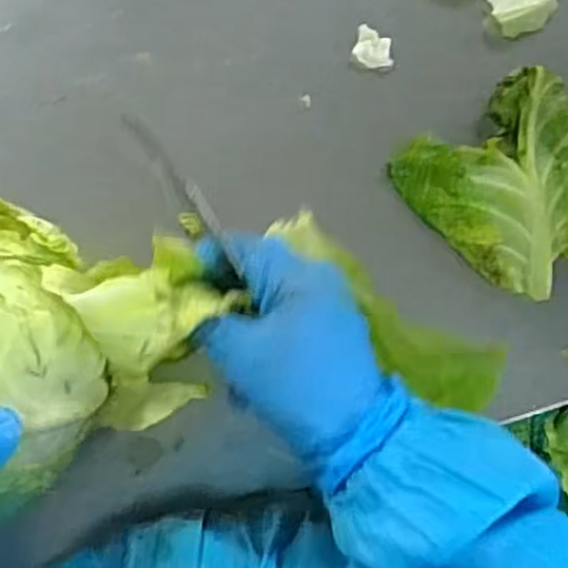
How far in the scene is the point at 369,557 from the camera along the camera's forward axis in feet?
1.088

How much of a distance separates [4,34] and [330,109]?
188 mm

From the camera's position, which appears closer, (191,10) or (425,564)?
(425,564)

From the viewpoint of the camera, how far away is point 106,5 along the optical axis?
451 millimetres

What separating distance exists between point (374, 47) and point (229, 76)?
8.4 cm

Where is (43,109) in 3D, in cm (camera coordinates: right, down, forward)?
(-13.3, -9.7, 44.6)

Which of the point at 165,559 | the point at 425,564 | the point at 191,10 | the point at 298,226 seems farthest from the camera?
the point at 191,10

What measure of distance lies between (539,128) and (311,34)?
0.453 ft

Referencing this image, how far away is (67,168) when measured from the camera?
0.447m

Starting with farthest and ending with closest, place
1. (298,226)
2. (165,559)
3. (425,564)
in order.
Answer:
(298,226) → (165,559) → (425,564)

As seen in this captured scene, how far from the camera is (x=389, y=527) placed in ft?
1.086

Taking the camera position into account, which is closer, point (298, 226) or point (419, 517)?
point (419, 517)

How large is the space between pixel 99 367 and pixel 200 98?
0.176 metres

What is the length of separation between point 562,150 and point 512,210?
0.046 metres

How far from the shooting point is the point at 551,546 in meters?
0.354

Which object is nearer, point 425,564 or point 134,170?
point 425,564

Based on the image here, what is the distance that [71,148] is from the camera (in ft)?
1.467

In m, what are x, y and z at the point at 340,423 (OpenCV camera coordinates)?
(0.024, 0.058, 0.341)

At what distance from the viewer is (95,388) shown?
357 millimetres

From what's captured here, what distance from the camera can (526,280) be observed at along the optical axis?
1.460 ft

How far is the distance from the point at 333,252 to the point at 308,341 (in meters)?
0.089

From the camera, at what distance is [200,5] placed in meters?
0.456

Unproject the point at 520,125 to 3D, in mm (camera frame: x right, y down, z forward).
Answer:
(130, -87, 441)
